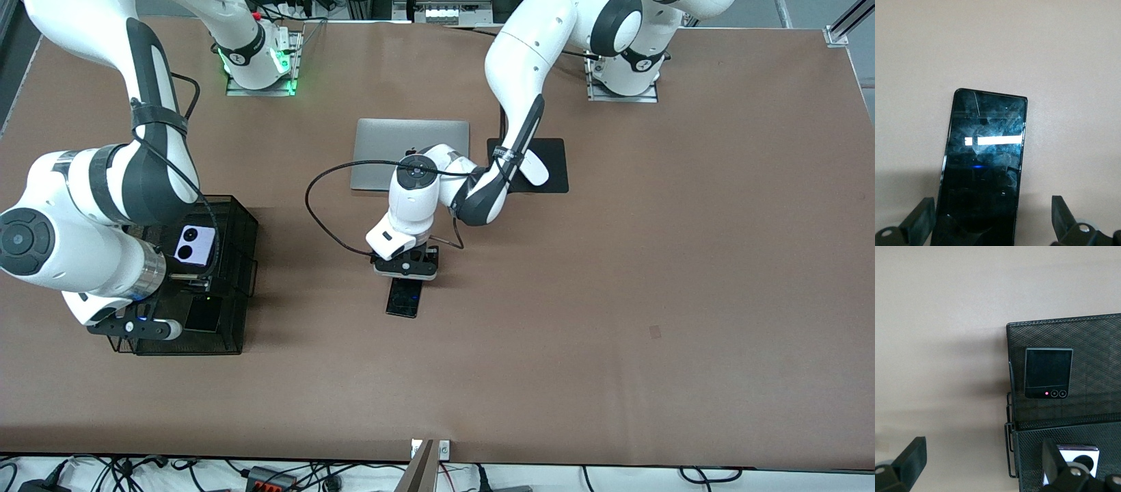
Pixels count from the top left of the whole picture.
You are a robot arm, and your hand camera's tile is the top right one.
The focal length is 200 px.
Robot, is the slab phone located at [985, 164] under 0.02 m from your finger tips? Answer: No.
